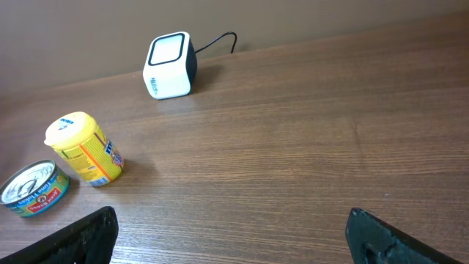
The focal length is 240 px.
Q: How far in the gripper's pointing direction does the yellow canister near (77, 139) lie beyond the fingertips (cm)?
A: ~17.4 centimetres.
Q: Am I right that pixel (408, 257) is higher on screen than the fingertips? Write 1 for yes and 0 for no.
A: 0.
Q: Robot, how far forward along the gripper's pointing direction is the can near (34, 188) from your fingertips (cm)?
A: ~17.3 centimetres.
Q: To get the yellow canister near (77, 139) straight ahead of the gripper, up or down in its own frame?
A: Down.
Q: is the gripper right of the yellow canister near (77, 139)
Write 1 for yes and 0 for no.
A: 1
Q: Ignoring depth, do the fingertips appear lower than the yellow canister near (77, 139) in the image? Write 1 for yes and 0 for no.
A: 1.
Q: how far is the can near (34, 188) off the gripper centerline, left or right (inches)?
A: Left: 10.1 inches.
